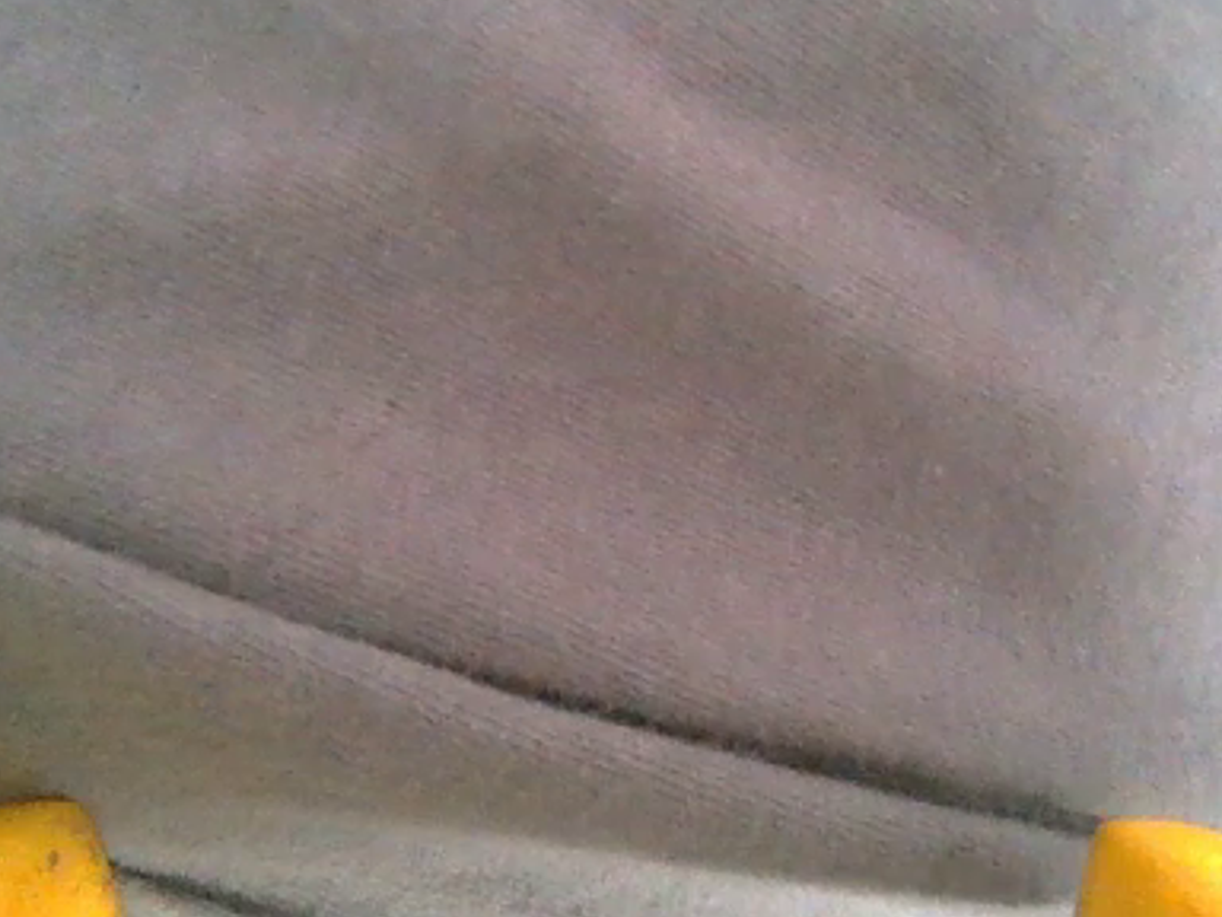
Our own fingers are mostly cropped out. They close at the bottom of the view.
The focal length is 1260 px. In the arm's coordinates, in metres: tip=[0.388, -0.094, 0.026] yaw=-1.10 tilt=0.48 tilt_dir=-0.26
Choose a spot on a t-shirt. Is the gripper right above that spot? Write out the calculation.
T-shirt: pixel (631, 218)
Spot straight below the gripper: (560, 838)
Offset right in the image ≈ 0.006 m
Offset up in the image ≈ 0.050 m
Image right, in the arm's axes = (cos(yaw), sin(yaw)) = (cos(-1.10), sin(-1.10)) = (0.454, -0.891)
Image up, in the arm's axes = (-sin(yaw), cos(yaw)) = (0.891, 0.454)
Move = offset right × image right + offset up × image up = 0.006 × (0.454, -0.891) + 0.050 × (0.891, 0.454) = (0.047, 0.017) m
Goal = tip + move = (0.388, -0.094) + (0.047, 0.017) = (0.435, -0.077) m
Distance to move = √(0.047² + 0.017²) = 0.050 m
Lined up (within 0.02 m)? 0.050 ≥ 0.02, so no
